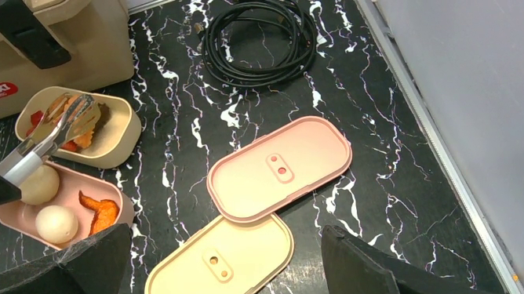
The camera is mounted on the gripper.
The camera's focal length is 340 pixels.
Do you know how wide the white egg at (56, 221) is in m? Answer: 0.05 meters
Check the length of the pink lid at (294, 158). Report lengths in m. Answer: 0.19 meters
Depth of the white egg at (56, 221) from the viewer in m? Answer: 0.43 meters
